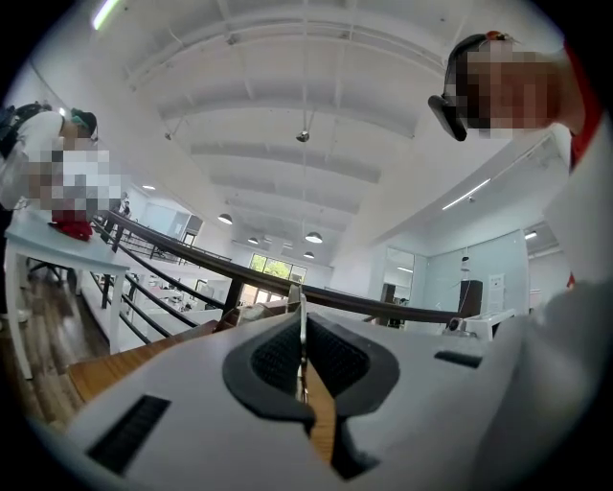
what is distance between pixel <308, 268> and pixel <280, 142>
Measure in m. Around 5.59 m
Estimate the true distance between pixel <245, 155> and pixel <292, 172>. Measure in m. Around 1.39 m
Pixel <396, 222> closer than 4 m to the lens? Yep
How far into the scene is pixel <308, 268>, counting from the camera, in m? Around 7.13 m
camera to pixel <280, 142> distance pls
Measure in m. Around 2.97 m
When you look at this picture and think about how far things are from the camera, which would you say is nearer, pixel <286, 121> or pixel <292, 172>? Pixel <286, 121>
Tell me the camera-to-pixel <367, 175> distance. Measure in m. Around 3.33 m
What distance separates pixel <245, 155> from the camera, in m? Around 3.43 m
